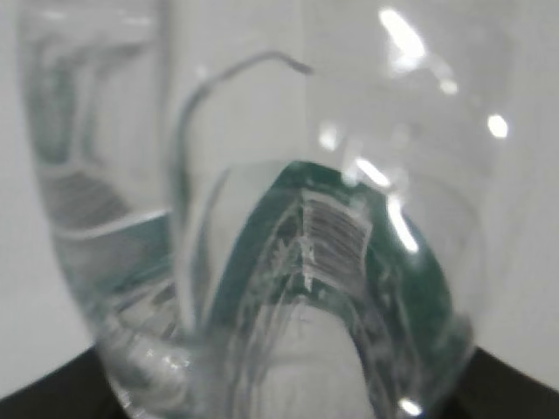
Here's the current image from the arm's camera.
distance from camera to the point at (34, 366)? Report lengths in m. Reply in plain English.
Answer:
From the viewpoint of this photo, the point at (34, 366) is 0.302 metres away.
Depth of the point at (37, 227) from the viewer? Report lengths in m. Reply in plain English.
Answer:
Along the camera's viewing axis, the point at (37, 227) is 0.295 metres out.
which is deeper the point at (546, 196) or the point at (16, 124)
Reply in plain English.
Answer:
Of the two, the point at (546, 196) and the point at (16, 124), the farther is the point at (546, 196).
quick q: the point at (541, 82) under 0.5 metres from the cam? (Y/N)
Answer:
Y
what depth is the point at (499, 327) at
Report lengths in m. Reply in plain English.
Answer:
Seen from the camera, the point at (499, 327) lies at a depth of 0.327 metres.
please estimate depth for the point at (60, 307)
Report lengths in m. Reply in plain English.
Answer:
The camera sees the point at (60, 307) at a depth of 0.324 metres.
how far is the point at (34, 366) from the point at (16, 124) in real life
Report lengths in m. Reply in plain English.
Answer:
A straight line from the point at (16, 124) to the point at (34, 366) would be 0.167 metres long.
